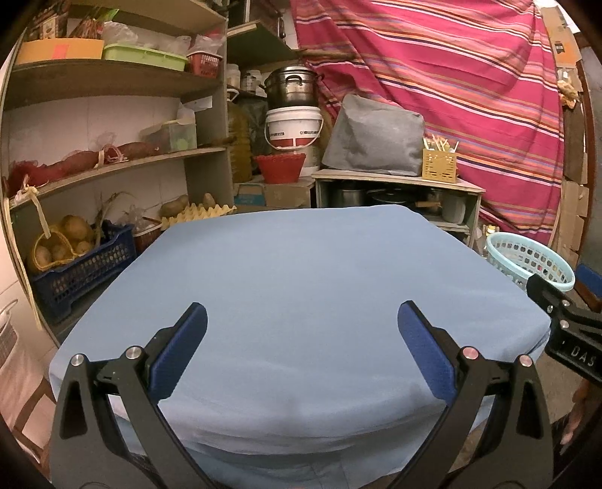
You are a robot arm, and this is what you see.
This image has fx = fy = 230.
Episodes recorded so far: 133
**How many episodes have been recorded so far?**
133 episodes

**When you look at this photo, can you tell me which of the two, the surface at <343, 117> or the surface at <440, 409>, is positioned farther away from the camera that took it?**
surface at <343, 117>

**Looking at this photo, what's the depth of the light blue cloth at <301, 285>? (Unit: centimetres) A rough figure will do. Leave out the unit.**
33

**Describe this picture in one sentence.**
A gripper's two jaws reach over a table covered with a plain light blue cloth, in a cluttered room with shelves of food and containers on the left and a pink striped cloth hanging at the back.

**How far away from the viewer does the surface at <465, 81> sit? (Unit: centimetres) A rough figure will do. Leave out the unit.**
82

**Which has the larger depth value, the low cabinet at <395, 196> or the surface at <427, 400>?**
low cabinet at <395, 196>

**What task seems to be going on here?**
Possibly spreading or handling a tablecloth

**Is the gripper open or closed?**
The gripper is open, with a wide gap between its jaws.

